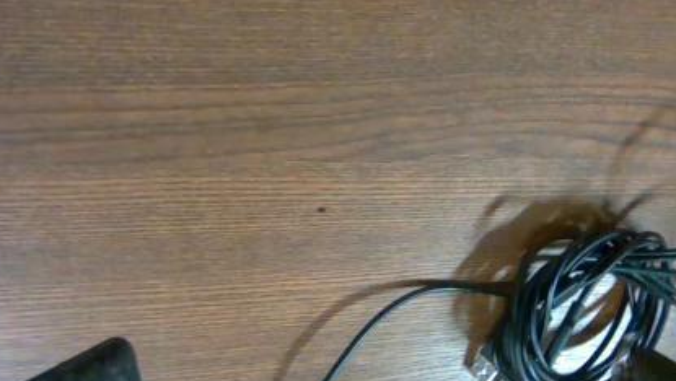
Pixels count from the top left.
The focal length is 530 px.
Q: Find the real distance, not the image one, between the point at <631, 311> and the point at <287, 306>.
A) 121 mm
B) 50 mm
C) 189 mm
D) 78 mm
A: C
Q: distance camera the point at <277, 77>
A) 473 mm
B) 236 mm
C) 334 mm
D) 166 mm
A: B
Q: Range to the point at <310, 41>?
A) 440 mm
B) 820 mm
C) 236 mm
D) 127 mm
A: C
